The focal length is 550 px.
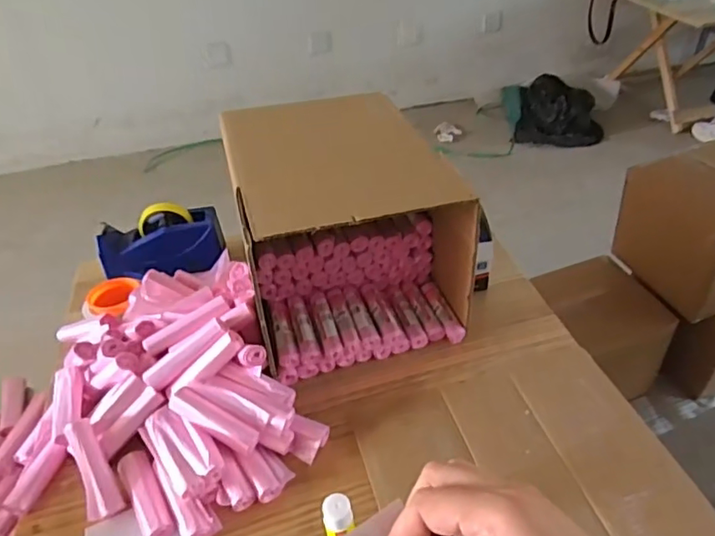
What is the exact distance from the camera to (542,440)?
706mm

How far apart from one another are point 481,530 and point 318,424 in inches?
19.79

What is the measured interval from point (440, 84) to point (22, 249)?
1.872m

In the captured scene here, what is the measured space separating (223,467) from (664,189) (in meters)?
1.016

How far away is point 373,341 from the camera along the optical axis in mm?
808

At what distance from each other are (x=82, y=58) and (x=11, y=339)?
1.177 m

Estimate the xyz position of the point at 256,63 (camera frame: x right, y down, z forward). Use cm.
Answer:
(-41.6, -85.2, 235.1)

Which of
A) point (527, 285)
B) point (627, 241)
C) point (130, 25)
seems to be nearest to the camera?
point (527, 285)

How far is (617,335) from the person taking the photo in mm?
1254

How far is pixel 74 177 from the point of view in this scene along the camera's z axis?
219.6cm

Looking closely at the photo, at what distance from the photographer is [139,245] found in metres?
0.956

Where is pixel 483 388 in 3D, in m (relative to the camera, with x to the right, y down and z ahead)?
(0.179, 0.172, 0.777)

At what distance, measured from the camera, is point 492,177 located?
6.901 feet

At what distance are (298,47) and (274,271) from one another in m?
1.784

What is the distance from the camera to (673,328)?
3.876ft

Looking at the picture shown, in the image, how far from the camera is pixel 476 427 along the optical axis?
2.389 feet

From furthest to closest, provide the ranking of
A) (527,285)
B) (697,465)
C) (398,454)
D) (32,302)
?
(32,302) > (697,465) > (527,285) > (398,454)

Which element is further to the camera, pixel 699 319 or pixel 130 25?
pixel 130 25

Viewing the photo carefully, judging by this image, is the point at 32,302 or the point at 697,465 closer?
the point at 697,465

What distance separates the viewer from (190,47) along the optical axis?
7.633ft

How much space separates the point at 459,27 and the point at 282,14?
820 millimetres

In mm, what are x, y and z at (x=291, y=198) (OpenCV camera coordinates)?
(-80, -86, 693)

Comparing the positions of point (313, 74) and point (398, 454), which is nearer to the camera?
point (398, 454)
